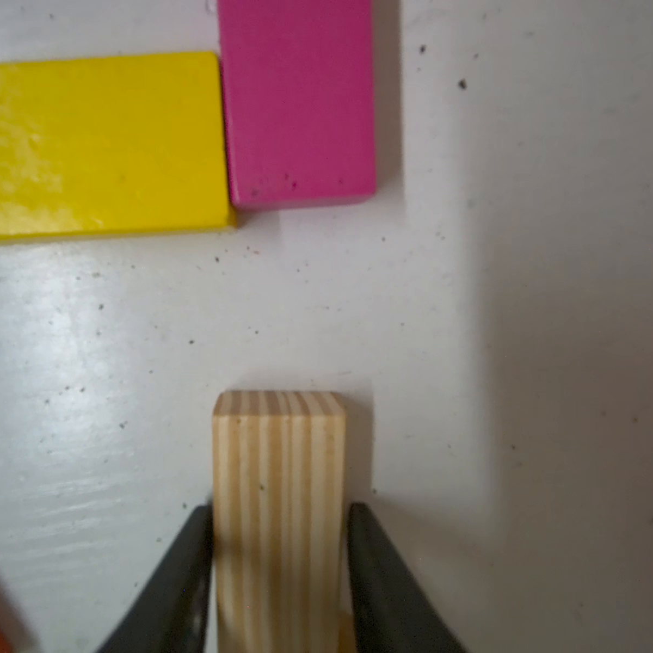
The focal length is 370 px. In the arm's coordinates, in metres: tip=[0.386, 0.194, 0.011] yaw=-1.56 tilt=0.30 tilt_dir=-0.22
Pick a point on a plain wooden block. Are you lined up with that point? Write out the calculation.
Plain wooden block: at (281, 479)
Going straight down, the gripper lands at: (278, 528)
Offset right in the image ≈ -0.001 m
Offset up in the image ≈ 0.020 m
Image right, in the arm's axes = (cos(yaw), sin(yaw)) = (cos(-1.56), sin(-1.56)) = (0.011, -1.000)
Image up, in the arm's axes = (-sin(yaw), cos(yaw)) = (1.000, 0.011)
Move = offset right * image right + offset up * image up = -0.001 * (0.011, -1.000) + 0.020 * (1.000, 0.011) = (0.020, 0.001) m
Goal = tip + move = (0.386, 0.194) + (0.020, 0.001) = (0.406, 0.195) m
Distance to move = sqrt(0.020^2 + 0.001^2) = 0.02002 m
Lined up (within 0.02 m)? 0.02002 >= 0.02, so no
